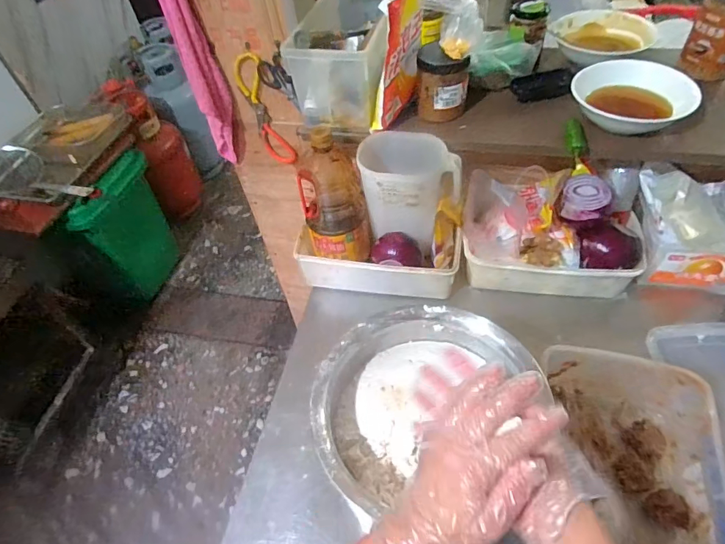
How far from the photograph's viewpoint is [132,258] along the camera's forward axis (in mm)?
1725

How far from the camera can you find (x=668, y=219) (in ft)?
2.410

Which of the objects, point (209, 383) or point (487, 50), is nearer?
point (487, 50)

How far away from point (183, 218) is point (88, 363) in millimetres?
773

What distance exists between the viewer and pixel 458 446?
1.138 feet

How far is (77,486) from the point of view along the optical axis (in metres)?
1.472

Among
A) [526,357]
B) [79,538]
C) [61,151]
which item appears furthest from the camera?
[61,151]

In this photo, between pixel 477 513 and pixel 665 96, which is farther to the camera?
pixel 665 96

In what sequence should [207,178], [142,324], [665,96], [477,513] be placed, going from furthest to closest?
1. [207,178]
2. [142,324]
3. [665,96]
4. [477,513]

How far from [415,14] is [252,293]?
1490 millimetres

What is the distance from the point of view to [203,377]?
1.718 meters

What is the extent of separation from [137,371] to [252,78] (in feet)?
4.539

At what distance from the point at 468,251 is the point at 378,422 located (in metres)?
0.347

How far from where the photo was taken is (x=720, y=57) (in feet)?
2.465

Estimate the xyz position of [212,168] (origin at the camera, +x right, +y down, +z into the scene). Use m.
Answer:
(-0.766, -0.532, 2.269)

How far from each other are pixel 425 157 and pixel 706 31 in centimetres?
51.1

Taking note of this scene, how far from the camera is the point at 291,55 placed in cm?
67.9

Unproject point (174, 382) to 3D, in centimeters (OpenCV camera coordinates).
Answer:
(-72.7, 42.8, 171.5)

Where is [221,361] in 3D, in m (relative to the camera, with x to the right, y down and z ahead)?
(-0.558, 0.355, 1.753)

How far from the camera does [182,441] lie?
1.563m

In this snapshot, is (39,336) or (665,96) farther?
(39,336)

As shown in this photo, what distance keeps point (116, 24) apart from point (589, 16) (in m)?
2.263

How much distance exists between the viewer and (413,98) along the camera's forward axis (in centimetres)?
78.4
